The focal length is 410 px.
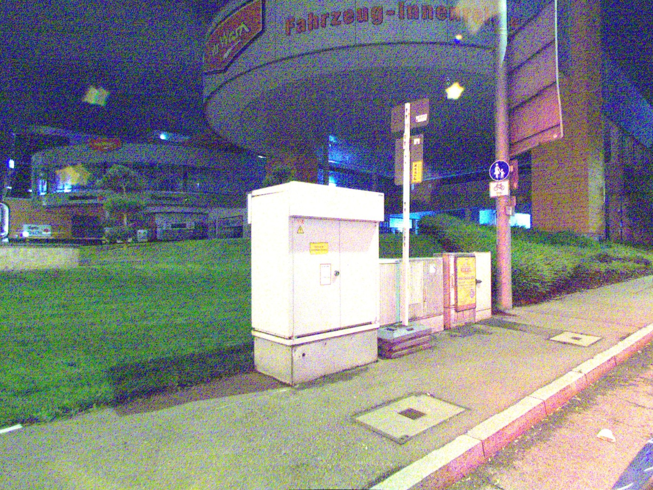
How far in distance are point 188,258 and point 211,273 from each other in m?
2.29

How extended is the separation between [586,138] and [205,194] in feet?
133

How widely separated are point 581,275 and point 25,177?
64.3 m

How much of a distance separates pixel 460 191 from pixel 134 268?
42.7 metres

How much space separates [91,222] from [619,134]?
64244mm

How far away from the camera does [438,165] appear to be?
2048 inches

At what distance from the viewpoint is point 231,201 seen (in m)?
52.5

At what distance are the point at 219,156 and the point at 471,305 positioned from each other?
48.9 meters

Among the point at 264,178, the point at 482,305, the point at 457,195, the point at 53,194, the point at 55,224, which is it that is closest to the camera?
the point at 482,305

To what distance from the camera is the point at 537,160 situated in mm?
25633

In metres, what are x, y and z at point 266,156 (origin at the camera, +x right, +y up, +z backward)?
(-7.33, 10.42, -49.70)

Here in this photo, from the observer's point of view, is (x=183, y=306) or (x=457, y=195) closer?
(x=183, y=306)

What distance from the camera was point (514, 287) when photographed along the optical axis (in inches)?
352

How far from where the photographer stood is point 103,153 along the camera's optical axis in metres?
48.0

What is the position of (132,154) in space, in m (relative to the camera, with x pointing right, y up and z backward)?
(-22.76, 10.24, -48.10)

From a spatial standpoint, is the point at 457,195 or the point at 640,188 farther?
the point at 457,195

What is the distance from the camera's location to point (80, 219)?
190 ft

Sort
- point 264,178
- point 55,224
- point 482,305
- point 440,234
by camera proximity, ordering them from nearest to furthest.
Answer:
1. point 482,305
2. point 264,178
3. point 440,234
4. point 55,224

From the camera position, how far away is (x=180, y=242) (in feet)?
42.9

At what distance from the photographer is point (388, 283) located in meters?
5.40

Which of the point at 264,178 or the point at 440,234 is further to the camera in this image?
the point at 440,234

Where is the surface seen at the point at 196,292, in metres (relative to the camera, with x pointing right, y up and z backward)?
(-2.12, -0.76, -6.69)

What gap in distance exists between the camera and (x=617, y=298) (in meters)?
9.62
